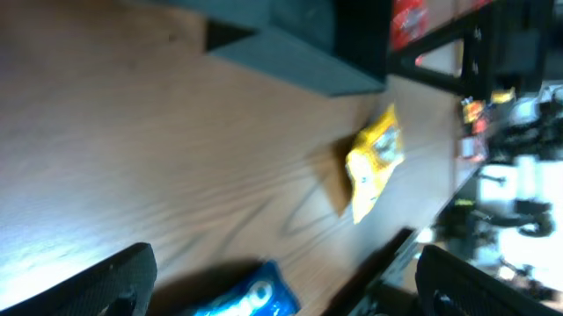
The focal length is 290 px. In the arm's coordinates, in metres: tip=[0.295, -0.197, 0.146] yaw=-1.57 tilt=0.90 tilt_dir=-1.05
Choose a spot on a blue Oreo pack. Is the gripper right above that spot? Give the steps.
Blue Oreo pack: at (260, 297)
Spot straight below the gripper: (118, 195)
Error right in the picture ≈ 0.102 m
Error up in the picture ≈ -0.100 m
Picture right, in the arm's axes = (cos(yaw), sin(yaw)) = (cos(-1.57), sin(-1.57)) = (0.001, -1.000)
Picture up, in the arm's axes = (-sin(yaw), cos(yaw)) = (1.000, 0.001)
Move = error right × picture right + error up × picture up = 0.102 × (0.001, -1.000) + (-0.100) × (1.000, 0.001) = (-0.100, -0.102) m
Target = tip + move = (0.295, -0.197) + (-0.100, -0.102) = (0.195, -0.299) m
Length of the move = √((-0.100)² + (-0.102)²) = 0.143 m
Lined up (within 0.02 m)? 0.143 ≥ 0.02, so no
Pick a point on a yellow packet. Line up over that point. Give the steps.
Yellow packet: at (376, 154)
Spot straight below the gripper: (118, 195)
Error right in the picture ≈ 0.331 m
Error up in the picture ≈ 0.022 m
Picture right, in the arm's axes = (cos(yaw), sin(yaw)) = (cos(-1.57), sin(-1.57)) = (0.001, -1.000)
Picture up, in the arm's axes = (-sin(yaw), cos(yaw)) = (1.000, 0.001)
Move = error right × picture right + error up × picture up = 0.331 × (0.001, -1.000) + 0.022 × (1.000, 0.001) = (0.022, -0.331) m
Target = tip + move = (0.295, -0.197) + (0.022, -0.331) = (0.317, -0.528) m
Length of the move = √(0.022² + (-0.331)²) = 0.332 m
Lined up to begin with (within 0.02 m)? 0.332 ≥ 0.02, so no
